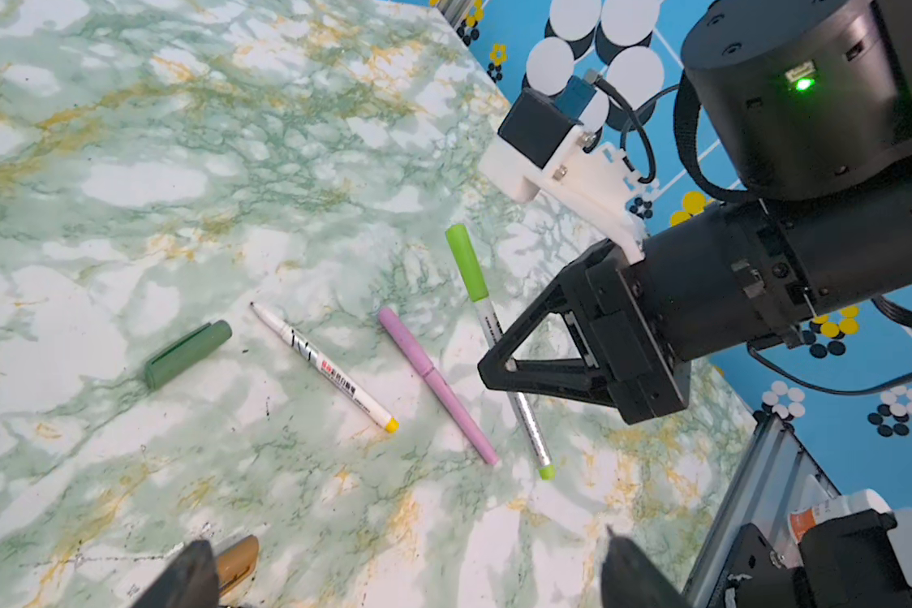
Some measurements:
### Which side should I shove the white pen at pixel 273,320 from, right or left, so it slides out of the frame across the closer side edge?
right

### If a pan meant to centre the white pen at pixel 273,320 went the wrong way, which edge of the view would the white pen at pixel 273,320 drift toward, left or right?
left

